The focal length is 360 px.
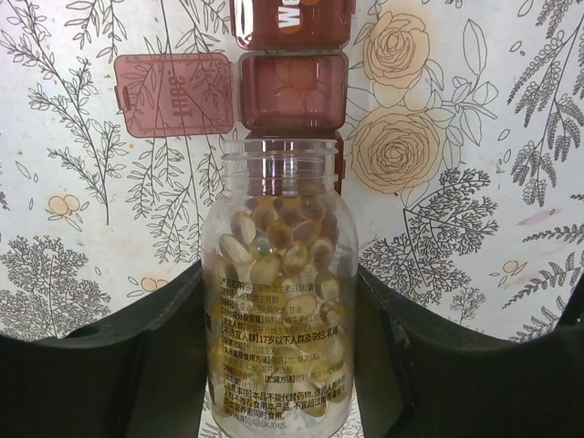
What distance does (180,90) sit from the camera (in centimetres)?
12.4

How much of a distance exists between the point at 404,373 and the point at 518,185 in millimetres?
132

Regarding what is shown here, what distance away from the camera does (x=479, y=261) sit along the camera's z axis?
0.600ft

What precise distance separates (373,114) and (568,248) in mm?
123

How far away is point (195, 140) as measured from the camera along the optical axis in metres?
0.16

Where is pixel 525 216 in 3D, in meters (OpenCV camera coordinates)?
(0.115, -0.003, 0.170)

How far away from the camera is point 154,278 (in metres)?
0.20

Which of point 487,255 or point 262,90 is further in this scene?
point 487,255

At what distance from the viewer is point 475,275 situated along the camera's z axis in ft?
0.61

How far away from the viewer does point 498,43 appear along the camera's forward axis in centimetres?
13.6

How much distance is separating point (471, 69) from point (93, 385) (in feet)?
0.53

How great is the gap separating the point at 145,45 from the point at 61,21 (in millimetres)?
33

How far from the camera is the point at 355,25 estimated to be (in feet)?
0.45

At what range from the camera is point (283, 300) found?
0.10 metres

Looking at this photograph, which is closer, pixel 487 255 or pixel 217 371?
pixel 217 371

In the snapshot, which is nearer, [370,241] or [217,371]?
[217,371]

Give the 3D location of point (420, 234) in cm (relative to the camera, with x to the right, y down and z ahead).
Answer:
(6.7, 0.6, 17.7)
